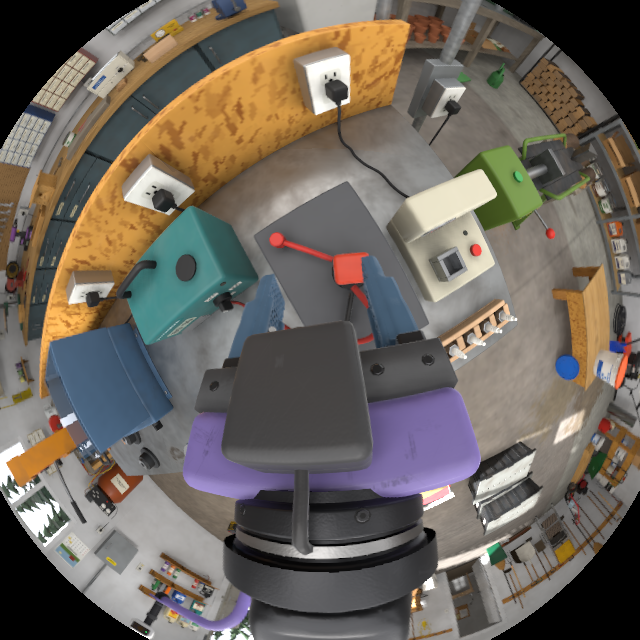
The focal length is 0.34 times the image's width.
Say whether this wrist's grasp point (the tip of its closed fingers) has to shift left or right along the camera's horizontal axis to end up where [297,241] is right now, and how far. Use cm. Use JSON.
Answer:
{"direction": "left", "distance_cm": 2.5}

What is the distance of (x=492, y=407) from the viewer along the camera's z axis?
125.0 cm

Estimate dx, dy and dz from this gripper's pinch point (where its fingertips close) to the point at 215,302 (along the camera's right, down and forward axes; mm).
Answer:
(-170, 0, 171)

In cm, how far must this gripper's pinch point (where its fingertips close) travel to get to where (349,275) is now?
3.7

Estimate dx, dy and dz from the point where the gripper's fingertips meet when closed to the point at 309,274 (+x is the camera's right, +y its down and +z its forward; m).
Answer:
(-0.012, -0.022, 0.081)

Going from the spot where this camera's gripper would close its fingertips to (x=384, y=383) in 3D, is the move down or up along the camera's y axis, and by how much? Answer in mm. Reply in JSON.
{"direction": "down", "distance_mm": 48}

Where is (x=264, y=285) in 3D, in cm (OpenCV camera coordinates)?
(-3.6, -2.3, 13.9)

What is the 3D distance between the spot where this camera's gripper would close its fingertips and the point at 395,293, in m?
0.063

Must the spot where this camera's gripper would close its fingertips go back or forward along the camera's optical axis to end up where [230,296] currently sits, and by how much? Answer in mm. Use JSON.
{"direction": "forward", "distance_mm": 181}

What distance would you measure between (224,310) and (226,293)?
1.11 inches

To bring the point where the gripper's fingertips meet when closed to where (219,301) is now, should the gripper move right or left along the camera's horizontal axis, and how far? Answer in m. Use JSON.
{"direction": "left", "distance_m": 0.161}

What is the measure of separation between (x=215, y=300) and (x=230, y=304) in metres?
0.030

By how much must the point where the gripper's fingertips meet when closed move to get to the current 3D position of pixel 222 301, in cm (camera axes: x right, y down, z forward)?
(-15.8, -0.2, 17.4)

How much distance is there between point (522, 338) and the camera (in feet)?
3.766

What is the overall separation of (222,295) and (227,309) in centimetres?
2.5

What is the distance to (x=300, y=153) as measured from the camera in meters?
0.357

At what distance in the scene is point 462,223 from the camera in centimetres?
30.3

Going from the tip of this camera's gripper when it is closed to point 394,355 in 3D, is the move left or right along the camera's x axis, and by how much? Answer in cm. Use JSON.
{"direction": "right", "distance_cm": 2.5}

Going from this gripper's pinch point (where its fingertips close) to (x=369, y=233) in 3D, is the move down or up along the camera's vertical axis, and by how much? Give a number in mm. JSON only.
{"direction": "up", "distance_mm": 67}

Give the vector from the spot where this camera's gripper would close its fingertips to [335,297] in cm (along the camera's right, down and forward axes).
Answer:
(1.7, 0.4, 8.2)
